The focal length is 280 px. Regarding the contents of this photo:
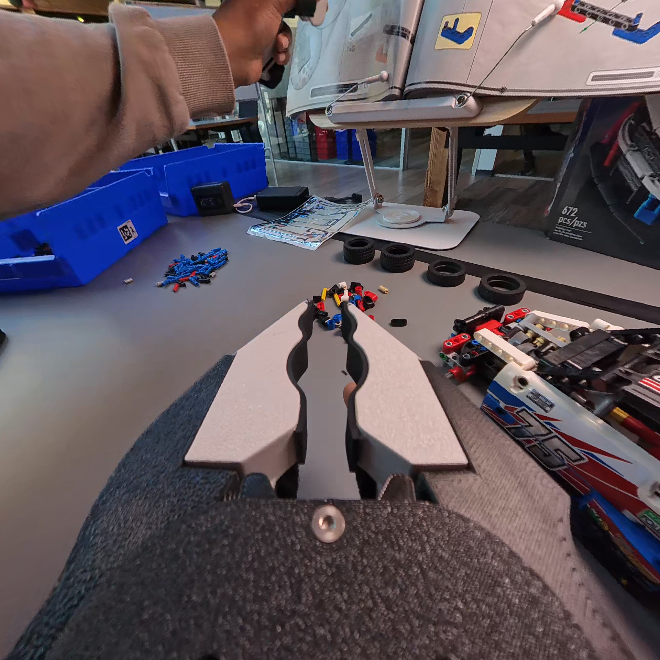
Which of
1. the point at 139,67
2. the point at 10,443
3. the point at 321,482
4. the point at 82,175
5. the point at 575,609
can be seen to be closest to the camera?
the point at 575,609

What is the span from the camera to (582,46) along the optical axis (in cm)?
24.5

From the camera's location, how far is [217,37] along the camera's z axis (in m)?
0.286

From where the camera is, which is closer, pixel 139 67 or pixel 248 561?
pixel 248 561

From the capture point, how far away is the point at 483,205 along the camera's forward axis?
2484mm

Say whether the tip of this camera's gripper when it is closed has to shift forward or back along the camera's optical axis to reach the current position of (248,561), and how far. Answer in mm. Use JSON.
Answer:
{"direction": "back", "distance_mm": 108}

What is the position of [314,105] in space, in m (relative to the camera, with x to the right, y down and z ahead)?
(-0.024, -0.342, 0.422)

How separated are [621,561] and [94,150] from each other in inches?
19.39

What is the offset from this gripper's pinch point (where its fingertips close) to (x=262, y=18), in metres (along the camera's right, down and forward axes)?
(-0.071, -0.312, 0.138)

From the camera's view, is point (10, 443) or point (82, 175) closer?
point (10, 443)

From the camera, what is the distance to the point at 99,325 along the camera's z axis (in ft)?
1.051

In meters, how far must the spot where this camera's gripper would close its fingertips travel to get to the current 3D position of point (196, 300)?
0.257

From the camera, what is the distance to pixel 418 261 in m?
0.372

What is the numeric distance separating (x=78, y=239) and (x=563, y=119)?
61.01 inches

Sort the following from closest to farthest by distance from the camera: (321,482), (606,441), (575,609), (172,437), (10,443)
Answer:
(575,609) → (172,437) → (606,441) → (321,482) → (10,443)

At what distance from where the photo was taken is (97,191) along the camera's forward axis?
1.348ft

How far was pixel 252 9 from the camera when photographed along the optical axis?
11.25 inches

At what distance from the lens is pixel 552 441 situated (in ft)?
0.475

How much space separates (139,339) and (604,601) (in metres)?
0.382

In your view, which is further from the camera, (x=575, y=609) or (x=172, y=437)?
(x=172, y=437)

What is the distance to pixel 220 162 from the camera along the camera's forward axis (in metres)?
0.633

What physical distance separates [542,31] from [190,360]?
447 mm

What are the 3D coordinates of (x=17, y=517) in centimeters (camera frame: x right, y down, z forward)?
(-19.1, 11.4, 16.9)

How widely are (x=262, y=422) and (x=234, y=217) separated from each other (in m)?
0.610

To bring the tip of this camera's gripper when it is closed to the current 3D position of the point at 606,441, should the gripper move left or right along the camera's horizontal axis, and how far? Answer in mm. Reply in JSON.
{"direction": "right", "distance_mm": 127}

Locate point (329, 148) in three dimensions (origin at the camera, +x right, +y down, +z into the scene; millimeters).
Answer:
(-9, -3179, 4854)

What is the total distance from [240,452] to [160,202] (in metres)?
0.663
